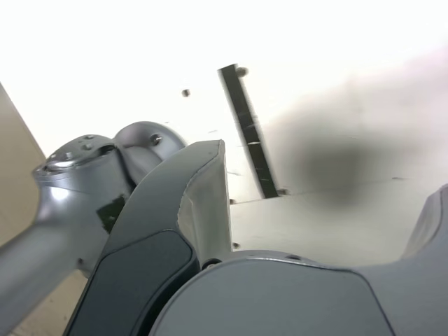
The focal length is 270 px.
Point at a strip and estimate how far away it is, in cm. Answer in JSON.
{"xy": [248, 133], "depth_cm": 28.6}
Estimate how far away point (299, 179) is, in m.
0.29
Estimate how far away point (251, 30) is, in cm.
24.3
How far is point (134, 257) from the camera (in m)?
0.07
